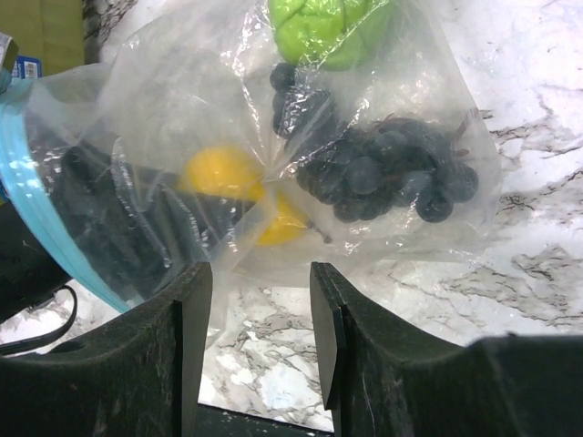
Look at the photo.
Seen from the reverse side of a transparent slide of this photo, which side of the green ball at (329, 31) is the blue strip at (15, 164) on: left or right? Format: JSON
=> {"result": "right"}
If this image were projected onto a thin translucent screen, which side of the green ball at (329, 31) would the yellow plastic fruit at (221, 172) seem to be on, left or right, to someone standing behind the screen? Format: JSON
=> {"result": "right"}
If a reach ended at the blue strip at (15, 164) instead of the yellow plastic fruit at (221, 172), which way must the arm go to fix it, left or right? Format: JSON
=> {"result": "right"}
